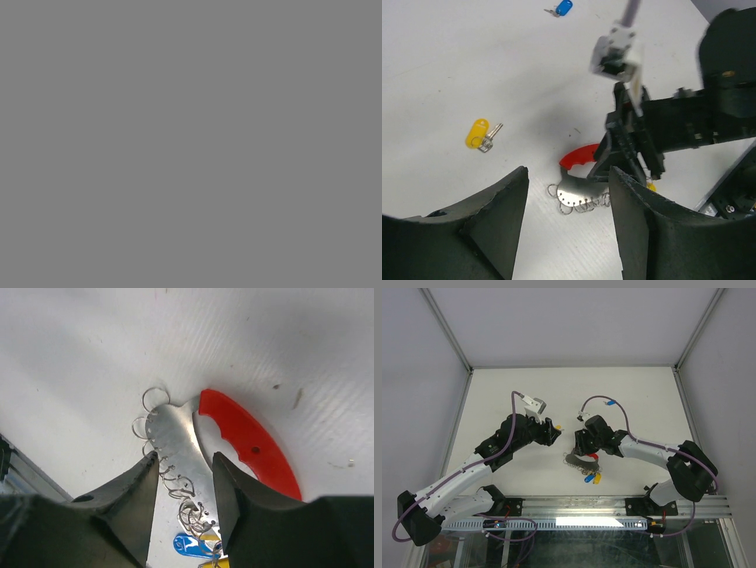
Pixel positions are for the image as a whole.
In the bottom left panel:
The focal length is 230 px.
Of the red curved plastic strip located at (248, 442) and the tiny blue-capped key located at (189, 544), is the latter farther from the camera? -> yes
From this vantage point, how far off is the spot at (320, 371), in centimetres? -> 14.6 centimetres
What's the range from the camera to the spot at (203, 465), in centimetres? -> 19.6 centimetres
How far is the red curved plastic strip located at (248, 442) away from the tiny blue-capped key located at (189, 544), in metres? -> 0.122 metres
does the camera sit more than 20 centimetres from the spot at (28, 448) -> yes
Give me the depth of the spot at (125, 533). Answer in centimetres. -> 7.0 centimetres
